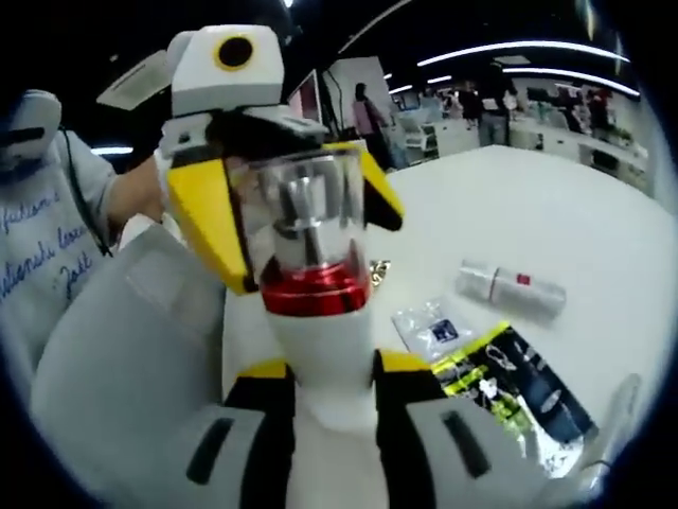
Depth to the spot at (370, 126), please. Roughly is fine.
331 cm.
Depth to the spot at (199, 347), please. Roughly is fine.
24 cm.
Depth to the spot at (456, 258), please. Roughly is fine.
25 cm.
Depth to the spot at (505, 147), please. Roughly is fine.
70 cm.
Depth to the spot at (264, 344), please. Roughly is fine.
22 cm.
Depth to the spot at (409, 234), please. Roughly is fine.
33 cm.
